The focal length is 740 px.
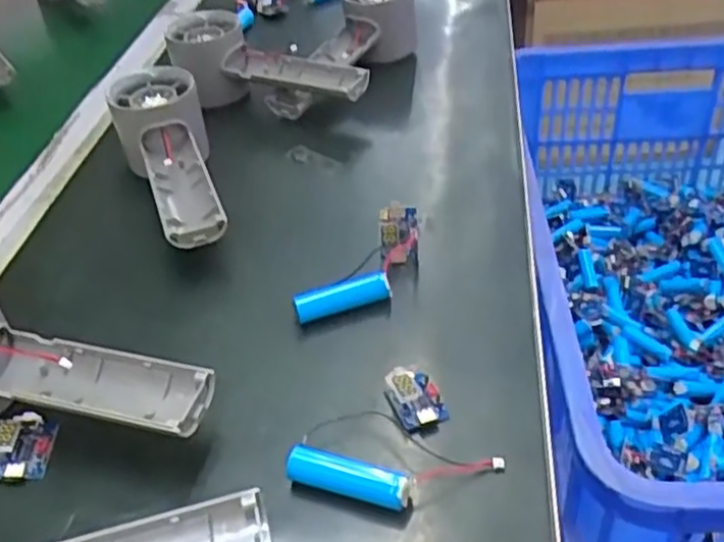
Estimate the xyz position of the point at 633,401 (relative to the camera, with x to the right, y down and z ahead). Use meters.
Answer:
(0.247, 0.119, 0.674)

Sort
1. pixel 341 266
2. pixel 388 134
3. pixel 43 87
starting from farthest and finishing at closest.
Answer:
1. pixel 43 87
2. pixel 388 134
3. pixel 341 266

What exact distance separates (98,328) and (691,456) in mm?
474

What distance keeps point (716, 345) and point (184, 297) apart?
526 millimetres

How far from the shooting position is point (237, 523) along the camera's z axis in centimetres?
27.3

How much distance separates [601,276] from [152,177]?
1.761ft

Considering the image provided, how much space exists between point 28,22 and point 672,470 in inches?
29.96

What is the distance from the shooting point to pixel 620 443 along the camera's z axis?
0.633 m

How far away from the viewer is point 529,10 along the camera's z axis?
139.6 centimetres

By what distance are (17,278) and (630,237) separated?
0.661 metres

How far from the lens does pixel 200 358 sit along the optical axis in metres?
0.378

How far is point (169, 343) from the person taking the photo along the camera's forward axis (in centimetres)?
38.1

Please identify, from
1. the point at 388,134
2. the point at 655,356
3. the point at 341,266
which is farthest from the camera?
the point at 655,356

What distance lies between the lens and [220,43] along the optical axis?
52.7 cm

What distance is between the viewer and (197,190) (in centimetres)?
43.5

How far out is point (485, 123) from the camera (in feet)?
1.667

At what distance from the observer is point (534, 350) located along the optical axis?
1.183 ft

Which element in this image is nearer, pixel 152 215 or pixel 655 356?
pixel 152 215

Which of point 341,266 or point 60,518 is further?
point 341,266

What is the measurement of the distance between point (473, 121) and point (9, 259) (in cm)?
31.0

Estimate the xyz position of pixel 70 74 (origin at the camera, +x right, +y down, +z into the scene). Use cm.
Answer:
(-31.9, -21.5, 81.2)

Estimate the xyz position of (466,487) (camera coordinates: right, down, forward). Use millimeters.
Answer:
(44, 90, 309)

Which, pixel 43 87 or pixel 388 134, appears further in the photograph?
pixel 43 87
